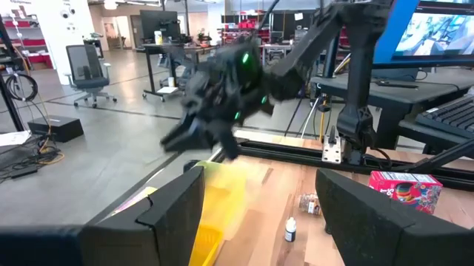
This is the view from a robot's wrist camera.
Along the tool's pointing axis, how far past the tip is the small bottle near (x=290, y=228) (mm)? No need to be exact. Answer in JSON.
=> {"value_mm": 253}
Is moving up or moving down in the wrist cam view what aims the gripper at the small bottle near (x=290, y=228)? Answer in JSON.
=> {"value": "down"}
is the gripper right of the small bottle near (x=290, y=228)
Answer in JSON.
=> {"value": false}
